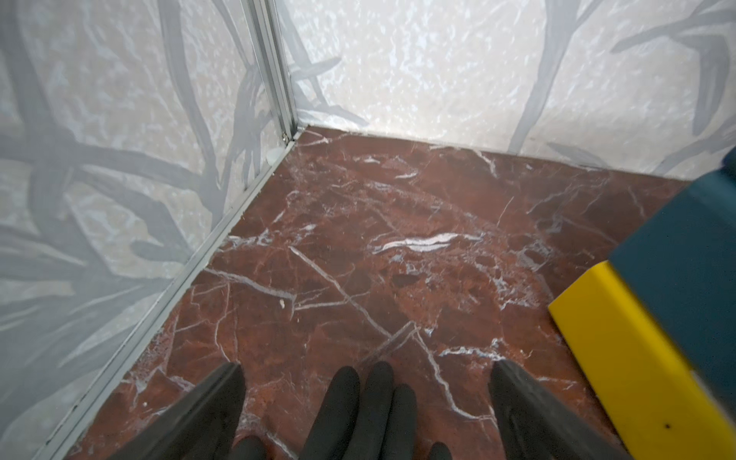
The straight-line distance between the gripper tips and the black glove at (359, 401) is 11 centimetres.
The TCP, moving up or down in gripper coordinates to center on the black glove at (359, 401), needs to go 10 centimetres down.
